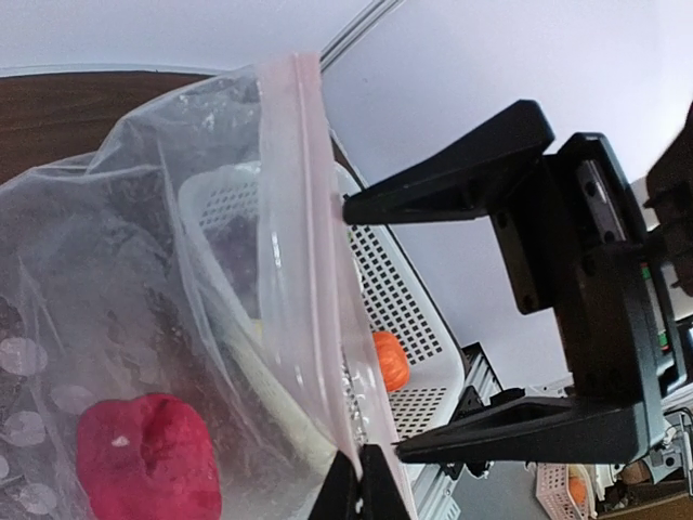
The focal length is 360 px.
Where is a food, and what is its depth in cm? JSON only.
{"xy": [393, 360], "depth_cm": 42.5}
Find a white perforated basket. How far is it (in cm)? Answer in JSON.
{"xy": [376, 255], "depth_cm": 47.7}
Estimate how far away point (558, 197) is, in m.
0.122
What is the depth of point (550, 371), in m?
0.690
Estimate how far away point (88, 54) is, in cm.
34.7
